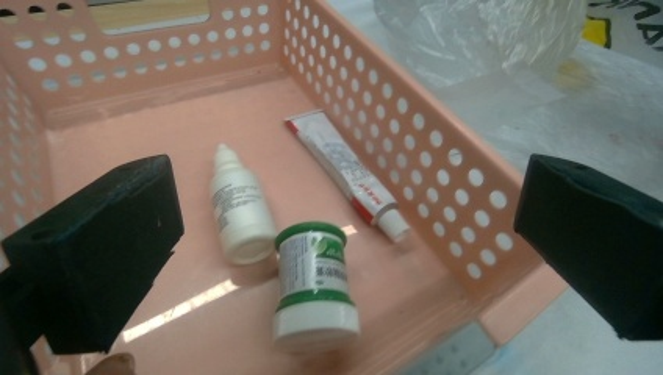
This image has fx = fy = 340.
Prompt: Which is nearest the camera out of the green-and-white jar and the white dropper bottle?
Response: the green-and-white jar

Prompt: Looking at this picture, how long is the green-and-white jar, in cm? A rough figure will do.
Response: 6 cm

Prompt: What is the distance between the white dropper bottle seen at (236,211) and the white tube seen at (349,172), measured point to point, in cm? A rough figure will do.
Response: 8 cm

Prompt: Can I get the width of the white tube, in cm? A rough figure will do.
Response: 2 cm

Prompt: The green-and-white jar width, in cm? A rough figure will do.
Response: 3 cm

